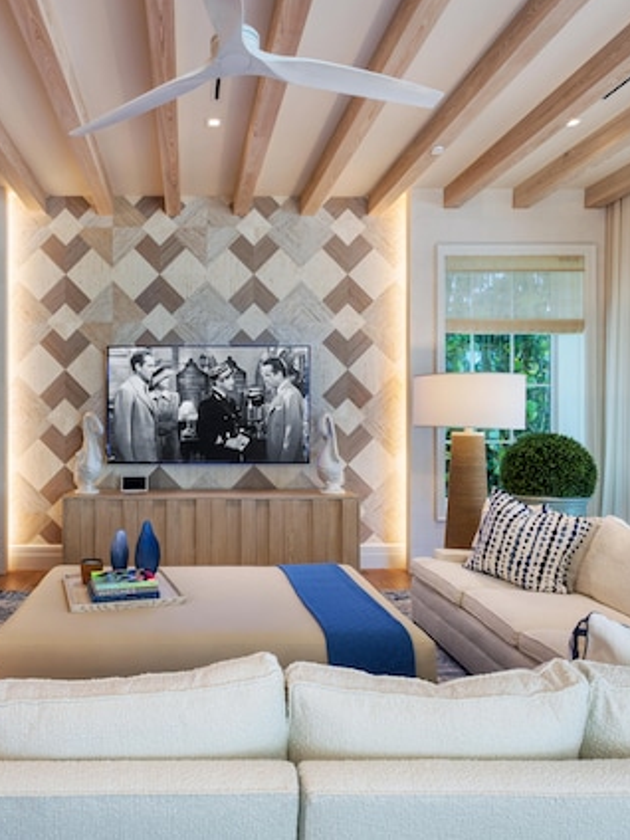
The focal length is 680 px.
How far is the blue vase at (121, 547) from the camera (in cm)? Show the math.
Edge pixels: (119, 528), (119, 570)
Real size ≈ 18.2 cm
Size in pixels = 570 - 528 = 42 px
Depth = focal length * real size / size in pixels = 680 * 18.2 / 42 = 294.7 cm
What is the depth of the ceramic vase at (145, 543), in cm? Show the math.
Edge pixels: (149, 520), (142, 570)
Real size ≈ 22.4 cm
Size in pixels = sqrt((149 - 142)^2 + (570 - 520)^2) = 50 px
Depth = focal length * real size / size in pixels = 680 * 22.4 / 50 = 304.6 cm
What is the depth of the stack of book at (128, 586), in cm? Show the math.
Edge pixels: (88, 588), (159, 583)
Real size ≈ 28.5 cm
Size in pixels = sqrt((159 - 88)^2 + (588 - 583)^2) = 71 px
Depth = focal length * real size / size in pixels = 680 * 28.5 / 71 = 273.0 cm
